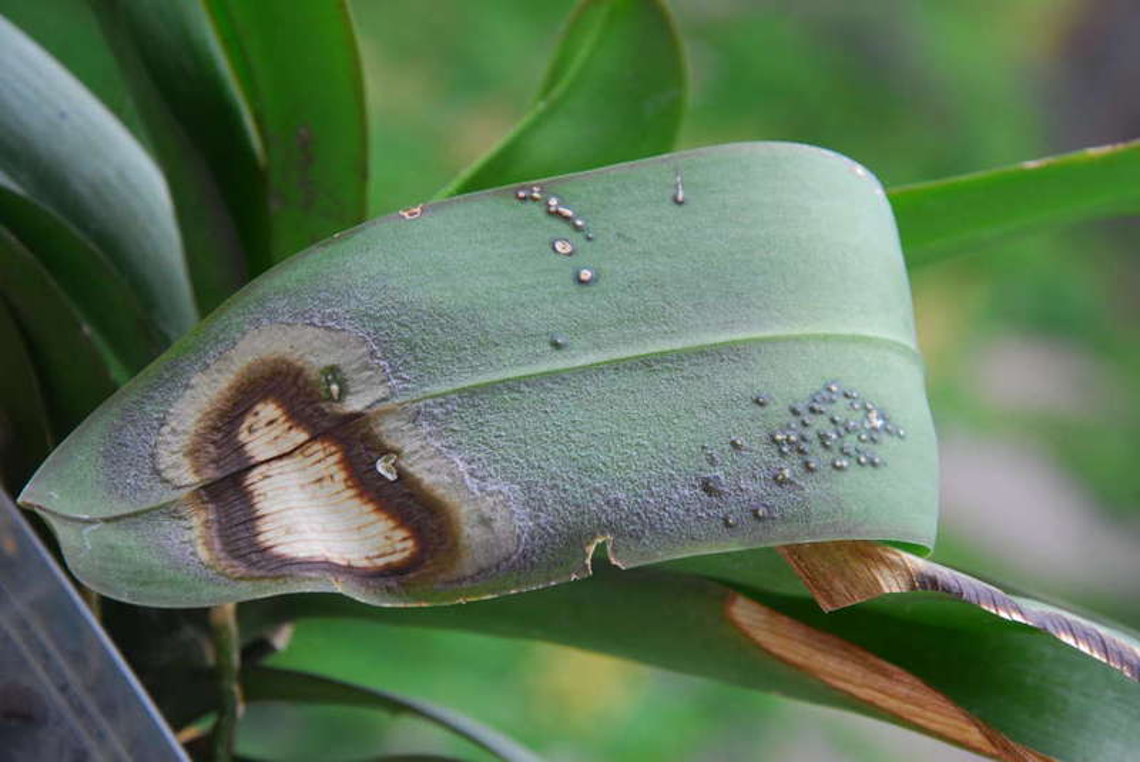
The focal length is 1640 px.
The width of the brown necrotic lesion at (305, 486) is 3.0 cm.
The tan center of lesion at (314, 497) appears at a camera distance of 25.7 cm.
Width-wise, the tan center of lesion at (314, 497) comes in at 1.9 cm.
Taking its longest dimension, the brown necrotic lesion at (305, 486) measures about 4.5 cm.
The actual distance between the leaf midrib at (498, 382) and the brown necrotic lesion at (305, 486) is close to 3.5 cm.
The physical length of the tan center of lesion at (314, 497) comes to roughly 3.2 cm.
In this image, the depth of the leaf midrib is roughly 25.5 cm.
